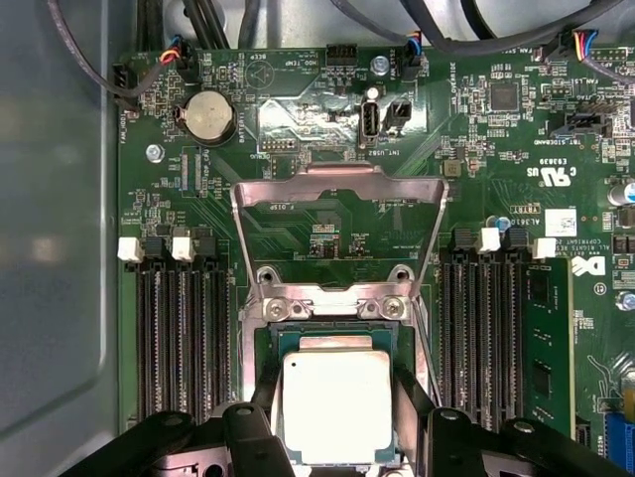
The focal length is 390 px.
Operator: Tell which is farther away: the surface at 409,318 or the surface at 43,324.
Robot: The surface at 409,318.
Operator: Estimate the distance that separates the surface at 409,318 and the surface at 603,174. Measure in mm.
Robot: 102 millimeters.
Operator: Distance from camera to the surface at 340,417: does it exceed 200 millimeters?
Robot: No.
Operator: does the surface at 277,202 exceed 68 millimeters in distance from the camera
Robot: Yes.
Operator: How far does the camera sit from the surface at 350,387? Measure in mm.
Robot: 155 millimeters.
Operator: At what distance from the camera does the surface at 603,174 appear? Measure in mm.
Robot: 164 millimeters.
Operator: how far apart the surface at 277,202 and the surface at 596,402
Measure in mm.
Robot: 158 millimeters.
Operator: Straight-line distance, the surface at 43,324 to the surface at 340,417? Measure in mm.
Robot: 111 millimeters.
